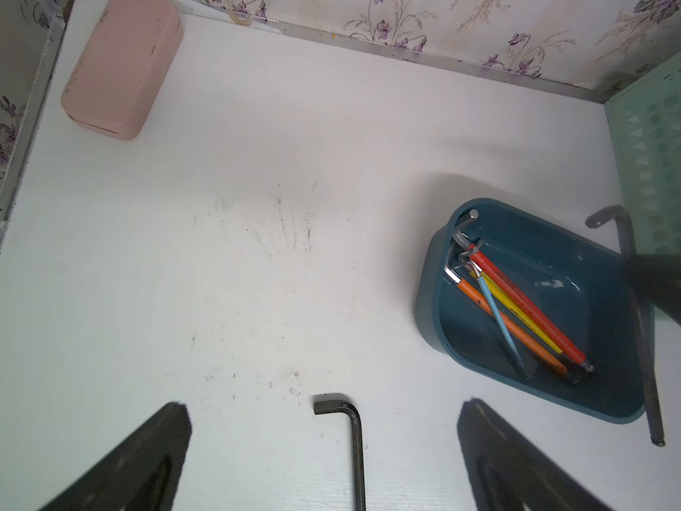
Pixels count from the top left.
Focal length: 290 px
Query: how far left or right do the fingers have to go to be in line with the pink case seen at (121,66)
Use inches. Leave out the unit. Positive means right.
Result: -8.6
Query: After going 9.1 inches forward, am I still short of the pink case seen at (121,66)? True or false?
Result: true
